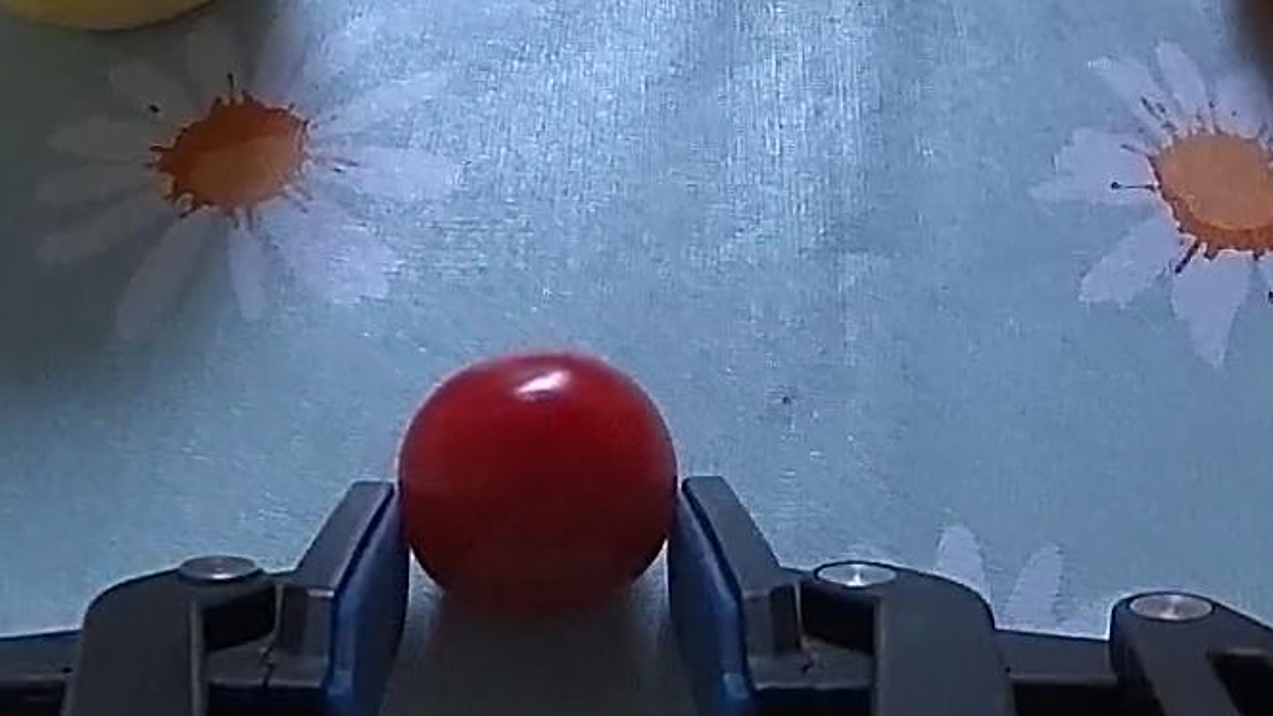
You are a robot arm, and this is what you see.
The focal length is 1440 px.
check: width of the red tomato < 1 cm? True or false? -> false
